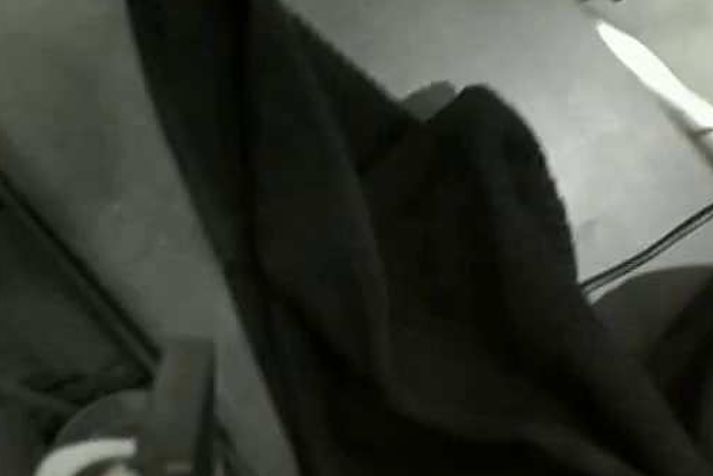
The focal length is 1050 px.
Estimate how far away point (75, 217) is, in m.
0.52
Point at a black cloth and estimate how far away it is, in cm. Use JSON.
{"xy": [454, 383], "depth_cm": 47.8}
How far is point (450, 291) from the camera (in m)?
0.48
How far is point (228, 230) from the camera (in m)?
0.52
